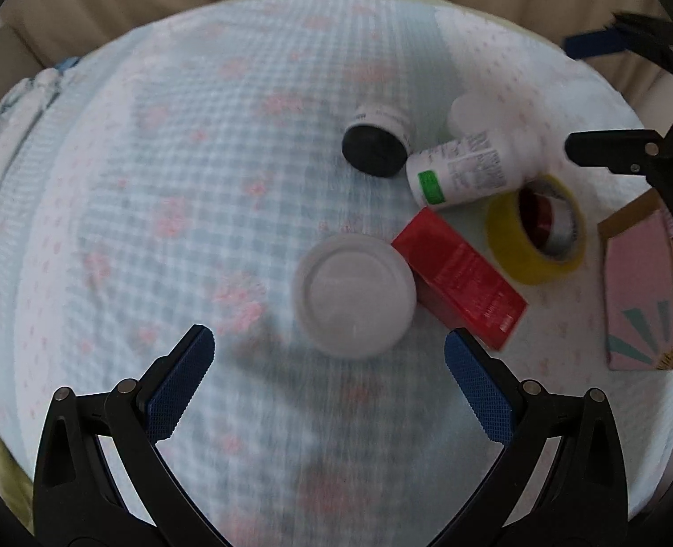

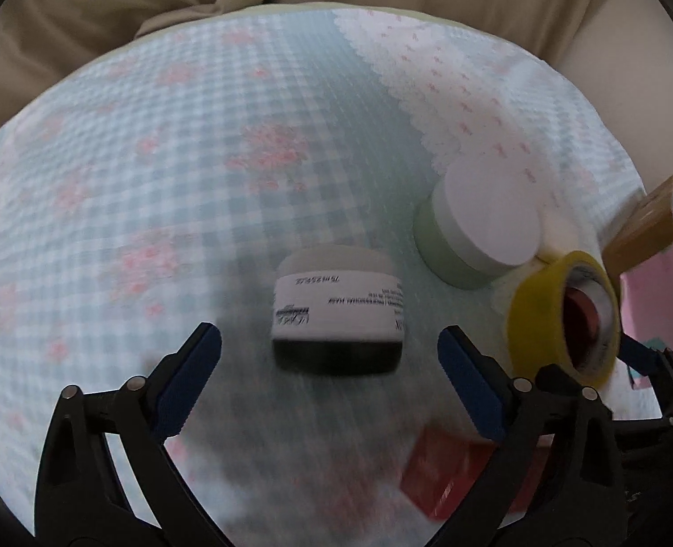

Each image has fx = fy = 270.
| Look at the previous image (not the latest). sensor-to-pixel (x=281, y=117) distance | 24.5 cm |
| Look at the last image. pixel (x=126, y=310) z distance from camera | 11.8 cm |
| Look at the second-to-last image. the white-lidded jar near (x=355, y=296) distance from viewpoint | 15.0 cm |
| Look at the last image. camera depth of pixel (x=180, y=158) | 15.2 cm |
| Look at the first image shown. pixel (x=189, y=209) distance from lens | 21.9 cm |
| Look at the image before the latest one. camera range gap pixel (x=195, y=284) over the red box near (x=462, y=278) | 3.5 cm |
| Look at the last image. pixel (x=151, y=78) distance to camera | 17.8 cm |
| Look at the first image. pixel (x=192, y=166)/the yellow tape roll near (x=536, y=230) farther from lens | Pixel (x=192, y=166) |
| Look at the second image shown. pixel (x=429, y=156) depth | 18.3 cm |
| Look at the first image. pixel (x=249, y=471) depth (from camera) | 16.6 cm |
